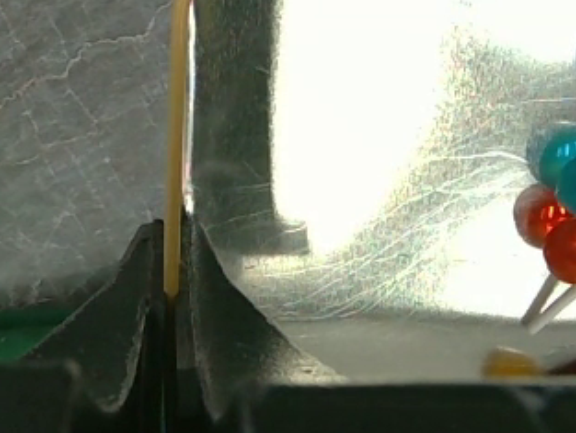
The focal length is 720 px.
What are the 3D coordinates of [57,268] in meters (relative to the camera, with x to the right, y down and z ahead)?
(-0.073, 0.016, 0.223)

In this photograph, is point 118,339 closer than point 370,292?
Yes

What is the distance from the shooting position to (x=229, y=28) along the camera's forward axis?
0.507ft

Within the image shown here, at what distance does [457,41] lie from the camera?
15.8cm

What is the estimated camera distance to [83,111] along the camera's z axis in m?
0.203

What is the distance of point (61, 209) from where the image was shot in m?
0.215

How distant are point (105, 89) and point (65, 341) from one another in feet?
0.420

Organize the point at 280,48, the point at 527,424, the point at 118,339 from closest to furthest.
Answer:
the point at 527,424
the point at 118,339
the point at 280,48

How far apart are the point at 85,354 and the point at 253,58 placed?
0.094 m

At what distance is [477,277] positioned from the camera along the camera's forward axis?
184 millimetres

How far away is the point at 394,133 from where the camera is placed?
0.168 metres

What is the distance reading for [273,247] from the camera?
181 mm

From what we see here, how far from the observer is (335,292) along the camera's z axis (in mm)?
187

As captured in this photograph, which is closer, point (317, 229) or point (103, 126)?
point (317, 229)

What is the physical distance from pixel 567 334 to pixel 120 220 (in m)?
0.123

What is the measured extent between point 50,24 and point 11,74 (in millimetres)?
20

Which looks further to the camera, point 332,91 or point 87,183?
point 87,183

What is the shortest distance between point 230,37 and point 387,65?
0.114 feet

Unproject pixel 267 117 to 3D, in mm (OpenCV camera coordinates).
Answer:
(-5, -23, 165)

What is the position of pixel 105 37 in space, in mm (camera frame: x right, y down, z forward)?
(-51, -50, 194)

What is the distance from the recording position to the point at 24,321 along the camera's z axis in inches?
8.91

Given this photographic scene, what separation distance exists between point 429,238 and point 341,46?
0.171 ft

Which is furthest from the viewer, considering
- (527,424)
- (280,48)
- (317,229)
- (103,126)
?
(103,126)
